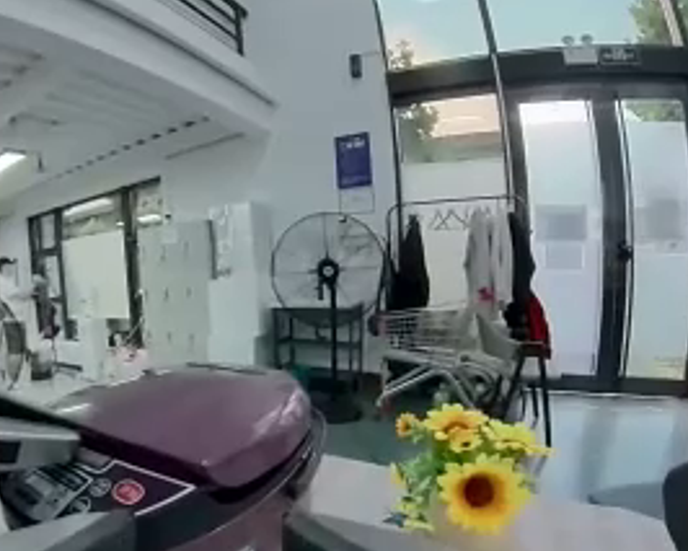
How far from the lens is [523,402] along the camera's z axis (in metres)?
2.86

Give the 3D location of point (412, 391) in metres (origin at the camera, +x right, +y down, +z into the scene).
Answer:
(0.576, 0.917, 3.182)

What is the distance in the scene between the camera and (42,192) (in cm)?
450.4

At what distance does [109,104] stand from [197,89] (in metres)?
1.06

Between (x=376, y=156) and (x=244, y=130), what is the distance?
120.8 centimetres

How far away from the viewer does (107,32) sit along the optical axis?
1.80 metres

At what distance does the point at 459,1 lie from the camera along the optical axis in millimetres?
3362

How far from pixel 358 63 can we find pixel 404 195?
1.19m

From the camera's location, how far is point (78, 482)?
21.4 centimetres

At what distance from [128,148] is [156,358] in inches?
99.55

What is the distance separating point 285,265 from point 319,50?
78.59 inches

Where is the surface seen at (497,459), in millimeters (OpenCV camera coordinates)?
(186, 201, 434)

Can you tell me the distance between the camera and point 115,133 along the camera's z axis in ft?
11.83

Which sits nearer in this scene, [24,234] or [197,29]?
[197,29]

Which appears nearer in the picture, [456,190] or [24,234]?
[456,190]

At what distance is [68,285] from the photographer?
472.5 cm

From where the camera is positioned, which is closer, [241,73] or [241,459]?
[241,459]

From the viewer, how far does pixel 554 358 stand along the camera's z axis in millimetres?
3289

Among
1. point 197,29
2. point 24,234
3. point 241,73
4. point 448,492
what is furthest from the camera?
point 24,234

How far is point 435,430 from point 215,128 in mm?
3873

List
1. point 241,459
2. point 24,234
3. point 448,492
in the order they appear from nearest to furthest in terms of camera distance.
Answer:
point 241,459 → point 448,492 → point 24,234

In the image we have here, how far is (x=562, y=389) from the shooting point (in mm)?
3253

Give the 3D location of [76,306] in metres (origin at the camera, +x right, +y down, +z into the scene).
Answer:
(-3.793, 0.373, 4.731)
